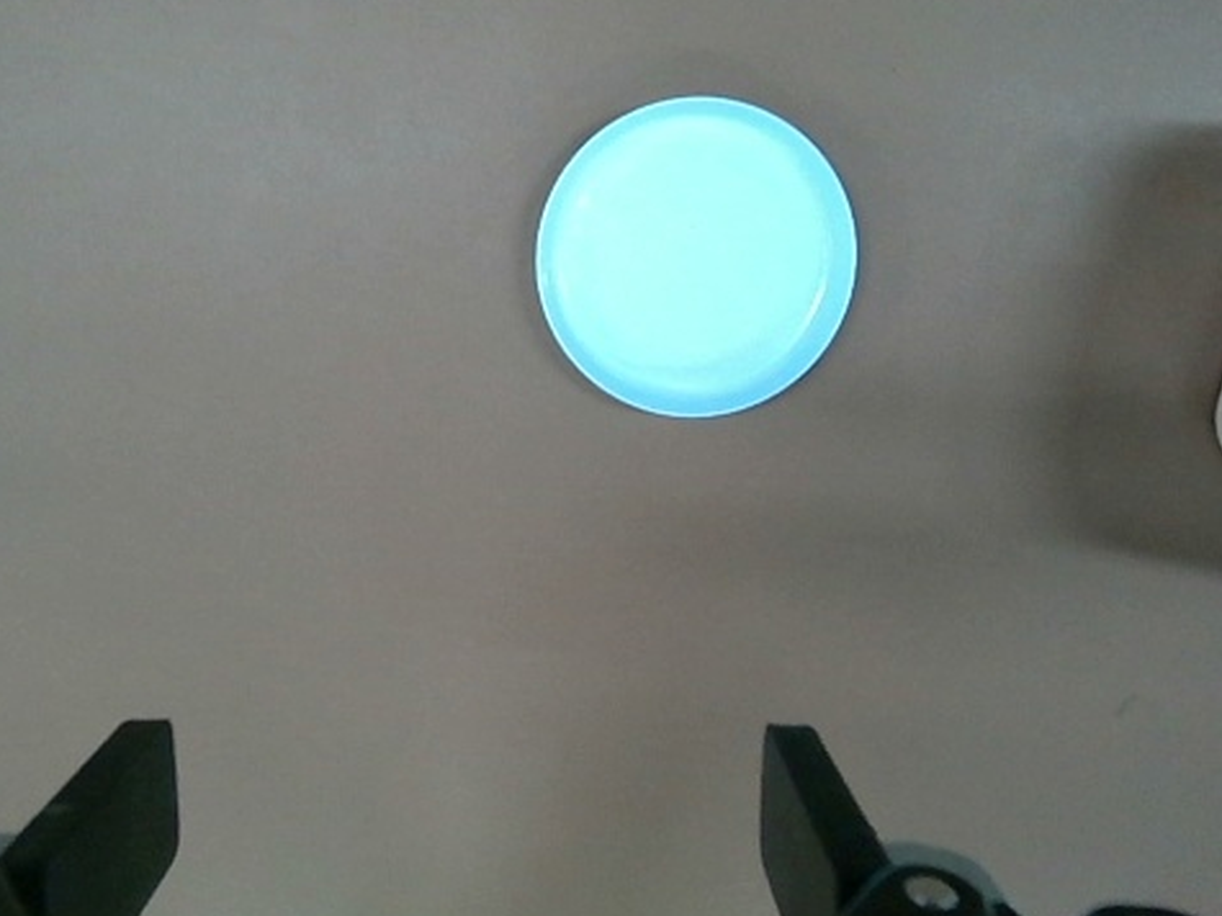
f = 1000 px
> distance from camera to the light blue plate, in cm?
59.4 centimetres.
> the light blue plate how wide
(Unit: cm)
18.6 centimetres.
